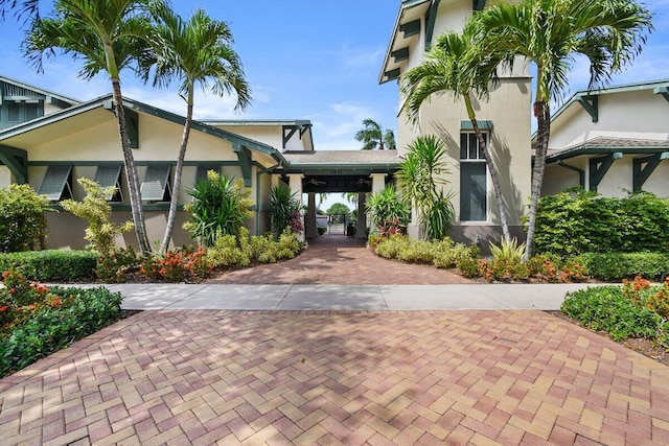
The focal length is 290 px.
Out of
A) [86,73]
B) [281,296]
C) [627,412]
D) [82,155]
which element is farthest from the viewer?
[82,155]

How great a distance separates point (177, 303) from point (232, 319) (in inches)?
57.5

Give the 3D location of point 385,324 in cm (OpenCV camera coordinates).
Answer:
(74, 147, 418)

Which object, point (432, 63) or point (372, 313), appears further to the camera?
point (432, 63)

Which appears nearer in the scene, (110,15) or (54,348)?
(54,348)

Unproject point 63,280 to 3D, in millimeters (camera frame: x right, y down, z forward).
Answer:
(-6292, 1334, 6664)

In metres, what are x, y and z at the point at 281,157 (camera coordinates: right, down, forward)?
(-1.81, -2.26, 9.88)

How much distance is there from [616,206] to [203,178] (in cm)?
1252

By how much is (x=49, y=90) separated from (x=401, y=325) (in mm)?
19121

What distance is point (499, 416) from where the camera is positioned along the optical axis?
2.30 metres

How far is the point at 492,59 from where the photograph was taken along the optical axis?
23.5ft

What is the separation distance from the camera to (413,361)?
312 centimetres

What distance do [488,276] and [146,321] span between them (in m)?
6.86

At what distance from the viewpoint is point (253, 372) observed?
290cm

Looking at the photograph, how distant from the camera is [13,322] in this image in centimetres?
365

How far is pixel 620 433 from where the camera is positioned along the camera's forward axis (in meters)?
2.12

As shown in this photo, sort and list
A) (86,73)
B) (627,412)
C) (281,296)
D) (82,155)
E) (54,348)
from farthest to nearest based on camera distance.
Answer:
(82,155)
(86,73)
(281,296)
(54,348)
(627,412)

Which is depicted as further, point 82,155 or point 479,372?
point 82,155

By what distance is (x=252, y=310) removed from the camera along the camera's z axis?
15.6 feet

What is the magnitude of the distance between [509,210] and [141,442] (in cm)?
1111

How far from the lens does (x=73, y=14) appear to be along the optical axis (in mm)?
6727

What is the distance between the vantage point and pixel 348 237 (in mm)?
19016

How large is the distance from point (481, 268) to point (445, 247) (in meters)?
1.73
